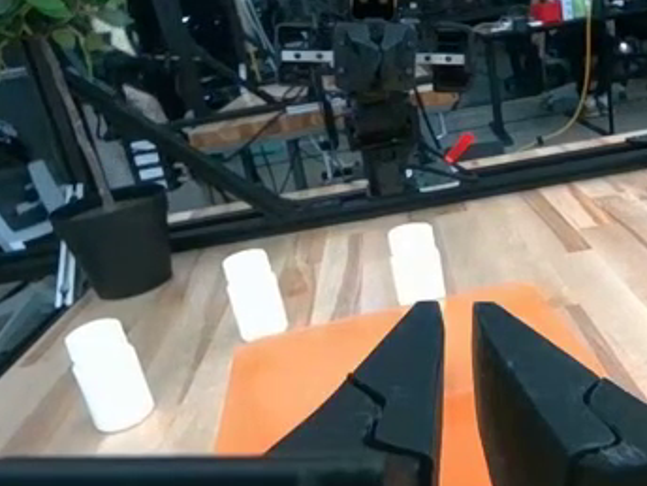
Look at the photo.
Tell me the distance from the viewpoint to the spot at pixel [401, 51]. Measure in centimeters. Approx. 53.9 centimeters.
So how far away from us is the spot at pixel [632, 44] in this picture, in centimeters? Approx. 363.5 centimeters.
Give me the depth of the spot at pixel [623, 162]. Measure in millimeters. Approx. 722 millimeters.
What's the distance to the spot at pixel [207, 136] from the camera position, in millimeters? Approx. 1738 millimeters.
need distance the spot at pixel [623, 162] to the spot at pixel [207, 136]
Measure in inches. Approx. 48.9 inches.
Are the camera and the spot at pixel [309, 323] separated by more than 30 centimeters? Yes.
